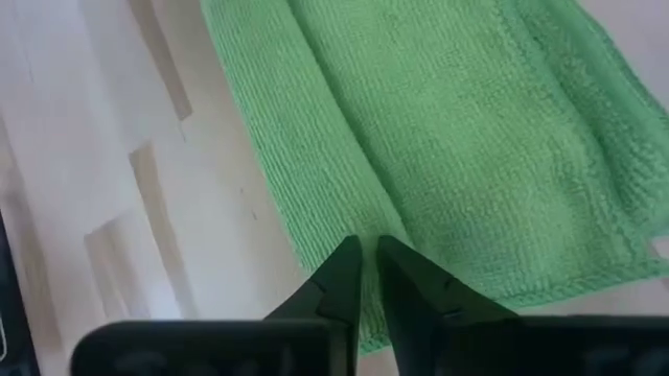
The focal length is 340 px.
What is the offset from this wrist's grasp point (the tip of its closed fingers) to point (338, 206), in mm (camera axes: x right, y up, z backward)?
(-10, 13, -10)

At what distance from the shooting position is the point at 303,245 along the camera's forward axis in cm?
12.3

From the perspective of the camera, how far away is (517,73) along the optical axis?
0.112 metres

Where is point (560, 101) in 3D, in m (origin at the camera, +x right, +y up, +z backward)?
(0.072, 0.028, -0.108)

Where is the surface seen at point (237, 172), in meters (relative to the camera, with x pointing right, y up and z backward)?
(-0.044, 0.008, -0.152)

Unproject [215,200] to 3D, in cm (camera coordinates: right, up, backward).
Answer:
(-5.5, -0.5, -15.5)

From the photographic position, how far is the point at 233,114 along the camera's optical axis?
0.510 feet

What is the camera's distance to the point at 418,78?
12.3 cm

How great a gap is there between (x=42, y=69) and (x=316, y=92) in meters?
0.182

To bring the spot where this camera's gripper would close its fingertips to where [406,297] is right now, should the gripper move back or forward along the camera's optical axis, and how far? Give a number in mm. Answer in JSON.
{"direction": "back", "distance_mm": 29}

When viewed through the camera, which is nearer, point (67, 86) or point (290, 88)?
point (290, 88)

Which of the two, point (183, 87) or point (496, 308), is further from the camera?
point (183, 87)

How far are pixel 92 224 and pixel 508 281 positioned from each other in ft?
0.640

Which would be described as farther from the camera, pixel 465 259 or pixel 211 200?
pixel 211 200

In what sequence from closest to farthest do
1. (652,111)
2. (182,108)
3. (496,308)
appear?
(496,308) < (652,111) < (182,108)

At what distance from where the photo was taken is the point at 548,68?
11.1 centimetres

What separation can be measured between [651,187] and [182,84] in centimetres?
18.7

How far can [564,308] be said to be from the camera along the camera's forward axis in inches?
4.24

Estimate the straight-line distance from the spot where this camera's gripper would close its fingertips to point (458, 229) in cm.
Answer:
3.1

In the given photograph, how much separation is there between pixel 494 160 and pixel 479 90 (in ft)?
0.083

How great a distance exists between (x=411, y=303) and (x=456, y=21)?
10.0cm

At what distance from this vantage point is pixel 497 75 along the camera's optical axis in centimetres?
11.5

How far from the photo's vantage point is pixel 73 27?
193mm

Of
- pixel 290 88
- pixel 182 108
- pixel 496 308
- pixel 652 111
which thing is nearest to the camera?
pixel 496 308

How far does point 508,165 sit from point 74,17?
0.787ft

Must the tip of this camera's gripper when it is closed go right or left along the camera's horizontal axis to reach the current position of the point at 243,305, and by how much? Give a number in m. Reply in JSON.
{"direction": "left", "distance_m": 0.051}

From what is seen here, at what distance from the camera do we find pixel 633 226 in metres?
0.099
